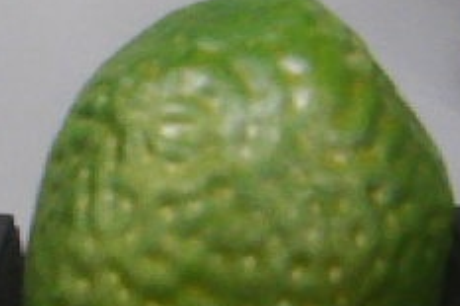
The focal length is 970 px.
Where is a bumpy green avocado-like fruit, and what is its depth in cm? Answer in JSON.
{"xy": [243, 220], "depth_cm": 10.0}
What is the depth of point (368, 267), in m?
0.104
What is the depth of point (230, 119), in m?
0.103
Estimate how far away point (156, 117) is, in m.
0.104
